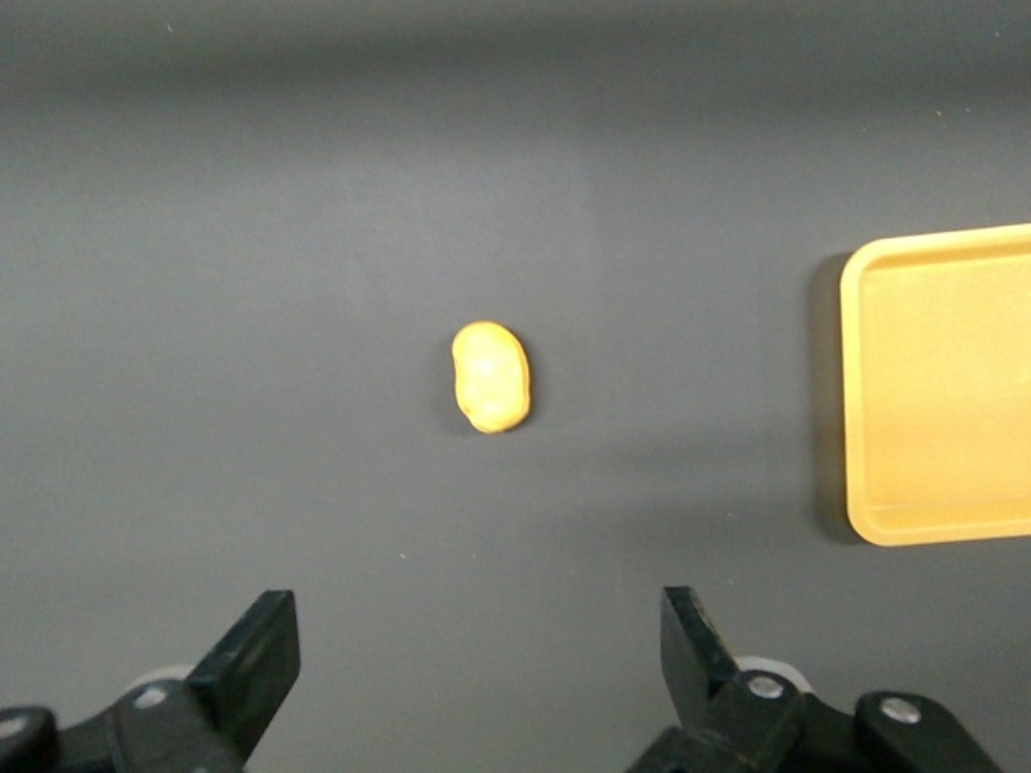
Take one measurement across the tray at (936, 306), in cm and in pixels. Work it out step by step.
Actual size ~ 26.1 cm
Opposite edges: (935, 235), (935, 541)
Size in pixels = 541 - 235 = 306 px
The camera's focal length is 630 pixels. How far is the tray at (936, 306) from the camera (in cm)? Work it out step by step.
Distance = focal length * actual size / size in pixels = 630 * 26.1 / 306 = 53.7 cm
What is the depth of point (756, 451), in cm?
56.0
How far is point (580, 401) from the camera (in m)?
0.562
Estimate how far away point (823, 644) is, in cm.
58.1
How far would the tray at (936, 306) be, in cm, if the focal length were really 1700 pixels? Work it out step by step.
Distance = focal length * actual size / size in pixels = 1700 * 26.1 / 306 = 145.0 cm
